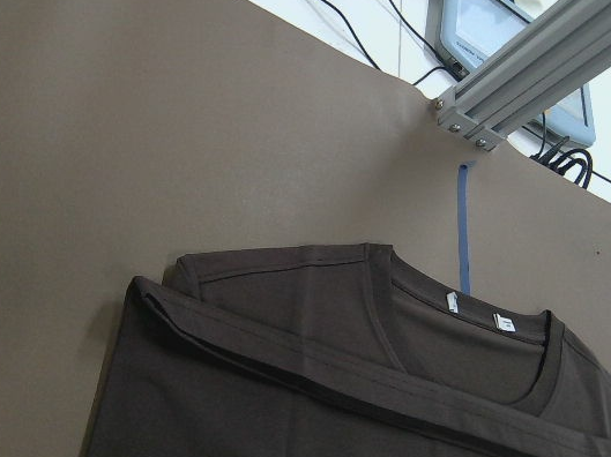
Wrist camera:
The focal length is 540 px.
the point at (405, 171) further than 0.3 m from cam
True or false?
true
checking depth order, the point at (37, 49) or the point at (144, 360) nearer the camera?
The point at (144, 360), by the look of it.
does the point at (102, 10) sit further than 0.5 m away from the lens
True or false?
false
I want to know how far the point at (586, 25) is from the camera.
Maybe 0.388 m.
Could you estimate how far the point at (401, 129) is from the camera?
I'd estimate 0.462 m.
